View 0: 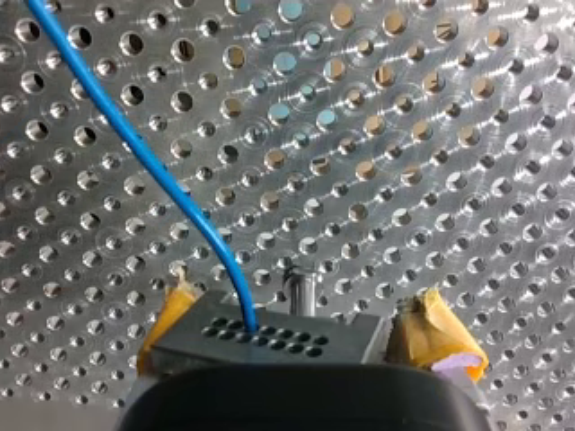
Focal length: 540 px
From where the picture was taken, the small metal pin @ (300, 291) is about twenty-five centimetres away.
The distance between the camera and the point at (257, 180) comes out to twenty-four centimetres.
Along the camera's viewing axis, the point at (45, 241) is twenty-five centimetres out.
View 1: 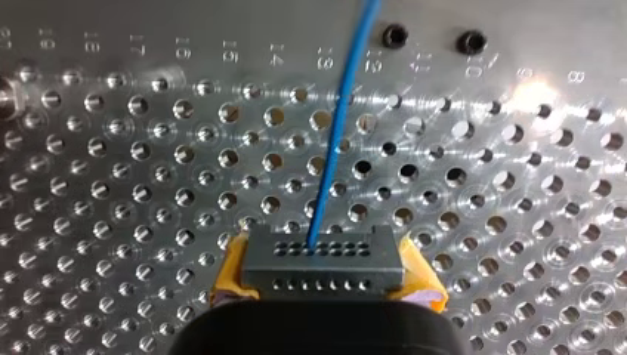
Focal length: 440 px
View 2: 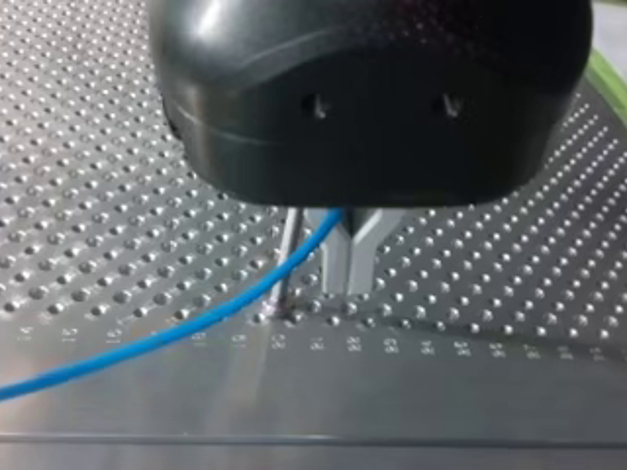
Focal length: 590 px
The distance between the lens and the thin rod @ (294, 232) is twenty-eight centimetres.
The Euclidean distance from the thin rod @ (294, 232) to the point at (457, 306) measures twelve centimetres.
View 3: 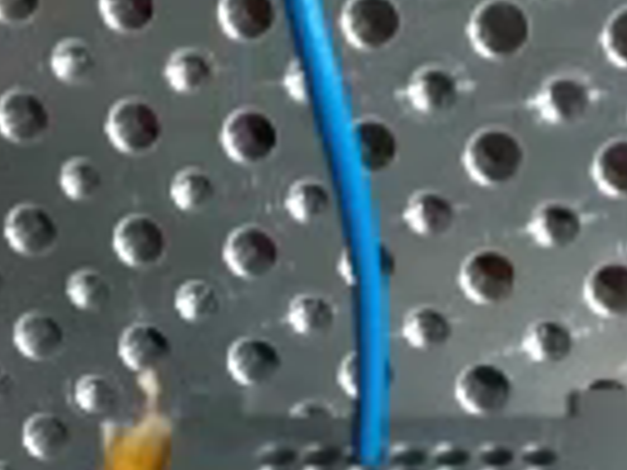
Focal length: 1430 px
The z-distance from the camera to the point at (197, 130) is twenty-three centimetres.
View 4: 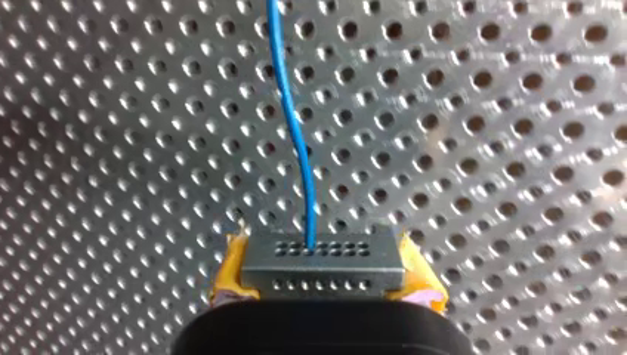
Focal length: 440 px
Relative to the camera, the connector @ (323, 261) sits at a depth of eleven centimetres.
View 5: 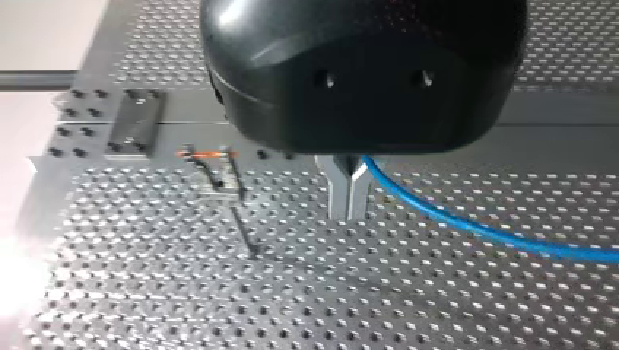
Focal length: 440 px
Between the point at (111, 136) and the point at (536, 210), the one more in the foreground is the point at (536, 210).
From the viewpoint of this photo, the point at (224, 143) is fifty-one centimetres away.
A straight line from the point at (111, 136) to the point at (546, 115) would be fifty centimetres long.
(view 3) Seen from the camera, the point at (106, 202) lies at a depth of twenty-four centimetres.
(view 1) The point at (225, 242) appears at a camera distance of twenty-one centimetres.
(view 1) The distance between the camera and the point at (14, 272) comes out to twenty-two centimetres.
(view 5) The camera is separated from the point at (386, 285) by forty-one centimetres.
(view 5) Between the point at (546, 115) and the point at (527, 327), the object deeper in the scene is the point at (546, 115).
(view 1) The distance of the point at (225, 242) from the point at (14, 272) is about eleven centimetres.
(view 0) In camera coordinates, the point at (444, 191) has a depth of twenty-four centimetres.
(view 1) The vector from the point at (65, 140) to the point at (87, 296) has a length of eight centimetres.
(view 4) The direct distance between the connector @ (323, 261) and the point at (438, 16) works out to thirteen centimetres.
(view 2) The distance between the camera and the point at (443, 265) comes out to thirty-seven centimetres.
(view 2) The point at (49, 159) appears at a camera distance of thirty-eight centimetres.
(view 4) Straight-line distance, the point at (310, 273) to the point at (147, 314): twenty-two centimetres.
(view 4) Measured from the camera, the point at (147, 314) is thirty centimetres away.
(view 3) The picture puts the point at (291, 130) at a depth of twenty-three centimetres.
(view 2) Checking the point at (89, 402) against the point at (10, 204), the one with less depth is the point at (89, 402).
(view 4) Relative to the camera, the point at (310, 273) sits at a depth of eleven centimetres.
